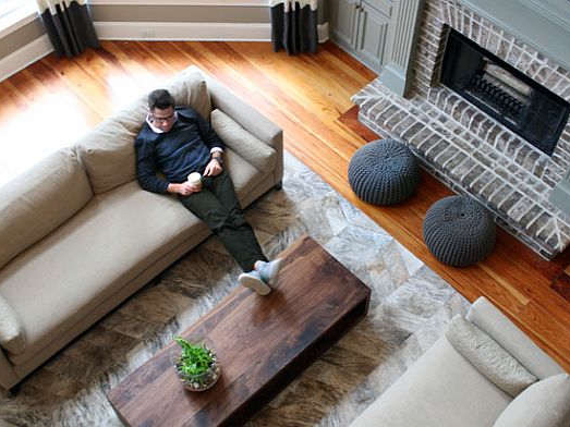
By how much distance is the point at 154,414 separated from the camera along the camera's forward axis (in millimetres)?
3285

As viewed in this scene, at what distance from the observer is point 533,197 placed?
13.9 ft

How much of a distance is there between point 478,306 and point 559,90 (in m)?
1.37

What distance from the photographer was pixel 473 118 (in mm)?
4471

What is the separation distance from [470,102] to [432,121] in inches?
10.7

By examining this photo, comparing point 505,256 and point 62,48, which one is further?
point 62,48

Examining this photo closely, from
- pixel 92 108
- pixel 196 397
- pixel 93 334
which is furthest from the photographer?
pixel 92 108

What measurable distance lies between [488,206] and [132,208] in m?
2.17

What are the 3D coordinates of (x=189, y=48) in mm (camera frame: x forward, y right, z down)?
(5318, -732, -1261)

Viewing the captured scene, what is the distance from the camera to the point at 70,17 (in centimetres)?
505

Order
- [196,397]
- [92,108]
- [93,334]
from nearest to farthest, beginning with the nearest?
1. [196,397]
2. [93,334]
3. [92,108]

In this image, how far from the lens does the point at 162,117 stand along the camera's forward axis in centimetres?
395

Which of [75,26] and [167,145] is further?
[75,26]

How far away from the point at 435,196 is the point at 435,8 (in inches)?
46.3

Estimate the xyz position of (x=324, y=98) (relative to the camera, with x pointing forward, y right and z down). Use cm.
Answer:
(501, 28, -83)

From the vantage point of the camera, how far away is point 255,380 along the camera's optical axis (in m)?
3.37

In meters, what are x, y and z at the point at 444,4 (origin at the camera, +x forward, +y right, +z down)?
(4.09, 0.94, -1.24)

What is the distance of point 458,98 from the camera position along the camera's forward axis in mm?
4570

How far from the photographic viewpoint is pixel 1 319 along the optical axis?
345 cm

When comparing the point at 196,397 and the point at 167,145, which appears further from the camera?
the point at 167,145

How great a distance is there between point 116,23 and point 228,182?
197 centimetres

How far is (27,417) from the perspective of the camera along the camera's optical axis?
12.0ft

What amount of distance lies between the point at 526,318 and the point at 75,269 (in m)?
2.55
